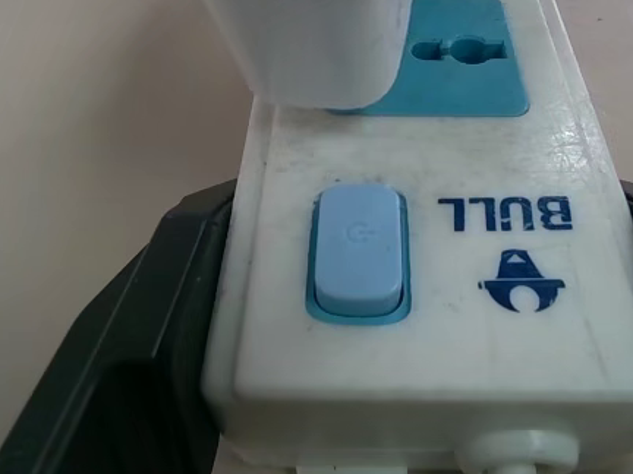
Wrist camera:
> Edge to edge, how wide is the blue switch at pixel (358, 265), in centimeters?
About 1.3 centimeters across.
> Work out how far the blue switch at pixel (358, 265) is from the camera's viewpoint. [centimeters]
I'd estimate 7.3 centimeters.
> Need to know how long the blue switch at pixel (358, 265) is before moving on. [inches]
It comes to about 0.8 inches.
